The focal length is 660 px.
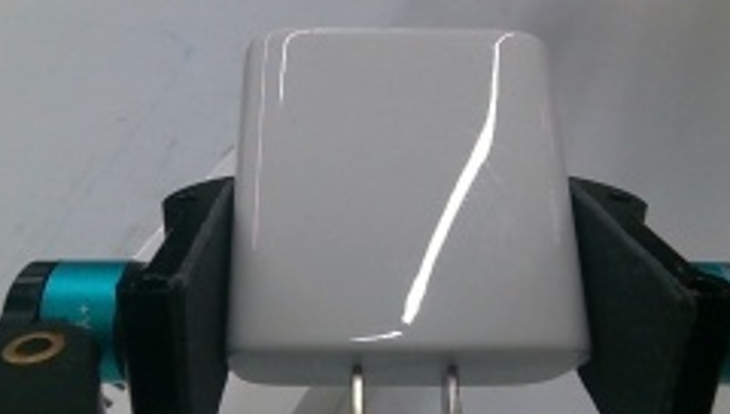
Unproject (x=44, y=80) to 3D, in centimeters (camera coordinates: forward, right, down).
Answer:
(37.2, -18.5, -7.2)

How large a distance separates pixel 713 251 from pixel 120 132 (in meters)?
0.273

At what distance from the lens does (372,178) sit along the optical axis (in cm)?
9.4

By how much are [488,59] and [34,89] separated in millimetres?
338

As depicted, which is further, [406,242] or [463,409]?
[463,409]

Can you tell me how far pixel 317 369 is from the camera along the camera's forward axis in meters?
0.089

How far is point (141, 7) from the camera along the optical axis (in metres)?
0.414

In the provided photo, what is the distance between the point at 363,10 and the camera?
0.381 meters

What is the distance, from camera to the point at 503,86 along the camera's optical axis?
10.2 cm

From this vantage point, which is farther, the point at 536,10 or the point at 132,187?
the point at 536,10

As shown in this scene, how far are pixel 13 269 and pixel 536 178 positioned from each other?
0.257 meters

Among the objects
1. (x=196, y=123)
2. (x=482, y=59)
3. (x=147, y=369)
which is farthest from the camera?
(x=196, y=123)

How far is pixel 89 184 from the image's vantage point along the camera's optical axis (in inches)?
12.21

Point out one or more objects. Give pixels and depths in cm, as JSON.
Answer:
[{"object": "glossy white plug adapter", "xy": [403, 211], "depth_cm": 9.2}]

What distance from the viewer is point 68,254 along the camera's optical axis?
282mm

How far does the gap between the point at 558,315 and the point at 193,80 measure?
30.4 centimetres

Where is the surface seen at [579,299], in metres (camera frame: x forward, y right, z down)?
(0.090, 0.029, 0.013)

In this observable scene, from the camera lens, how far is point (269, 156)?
0.316ft
